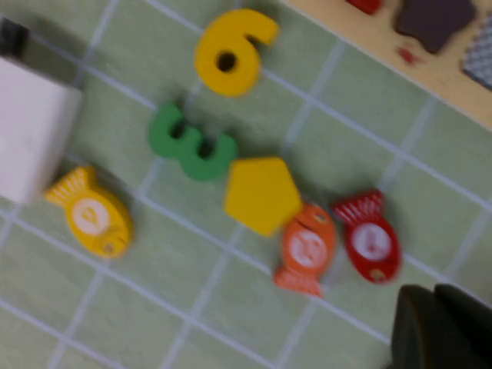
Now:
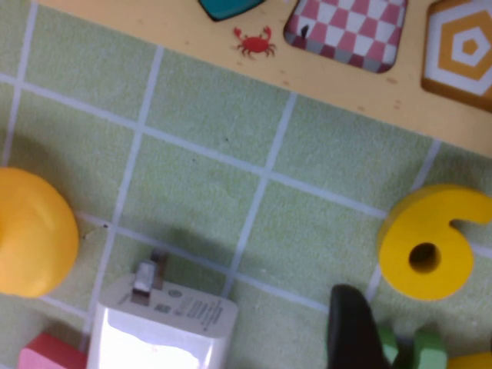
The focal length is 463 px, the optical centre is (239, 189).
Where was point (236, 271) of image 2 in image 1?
[86, 63]
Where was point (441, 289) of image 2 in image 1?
[236, 88]
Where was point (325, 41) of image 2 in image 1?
out of view
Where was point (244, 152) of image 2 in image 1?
out of view
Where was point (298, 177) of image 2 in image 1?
out of view
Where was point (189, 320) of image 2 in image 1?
[37, 75]
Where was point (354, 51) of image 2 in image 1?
out of view
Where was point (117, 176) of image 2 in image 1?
out of view
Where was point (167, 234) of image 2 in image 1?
[33, 22]
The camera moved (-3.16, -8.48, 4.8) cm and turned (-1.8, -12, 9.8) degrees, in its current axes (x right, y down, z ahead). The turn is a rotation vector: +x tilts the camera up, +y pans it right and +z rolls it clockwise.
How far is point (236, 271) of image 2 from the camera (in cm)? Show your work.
In image 1: (86, 63)
Lens distortion: small
Corrected for the turn = (86, 63) rotated by (1.8, 12, -9.8) degrees = (168, 73)
Disparity in y = 73 - 271 = -198 px
Pixels from centre = 73 - 189 = -116 px
Depth = (focal length * move down - pixels from centre * move ahead) / disparity = (463 * (-8.48) - (-116) * 4.8) / (-198) = (-3926.24 - (-556.8)) / (-198) = -3369.44 / (-198) = 17.0 cm
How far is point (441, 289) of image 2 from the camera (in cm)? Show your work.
In image 1: (236, 88)
Lens distortion: small
Corrected for the turn = (236, 88) rotated by (1.8, 12, -9.8) degrees = (315, 64)
Disparity in y = 64 - 289 = -225 px
Pixels from centre = 64 - 189 = -125 px
Depth = (focal length * move down - pixels from centre * move ahead) / disparity = (463 * (-8.48) - (-125) * 4.8) / (-225) = (-3926.24 - (-600)) / (-225) = -3326.24 / (-225) = 14.8 cm
